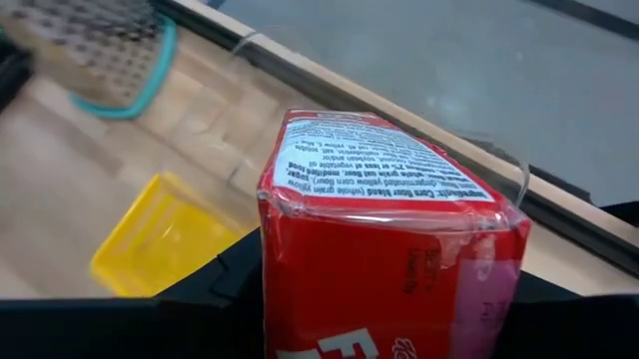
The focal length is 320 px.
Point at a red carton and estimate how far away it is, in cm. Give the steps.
Location: (393, 235)
Edges: (263, 234), (527, 234)
Span in the image = 527 - 263 = 264 px
Actual span: about 4.4 cm
Distance from the camera = focal length * actual span / span in the image = 320 * 4.4 / 264 = 5.3 cm
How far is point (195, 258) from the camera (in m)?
0.347
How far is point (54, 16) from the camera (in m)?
0.292
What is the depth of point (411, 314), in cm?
5.4
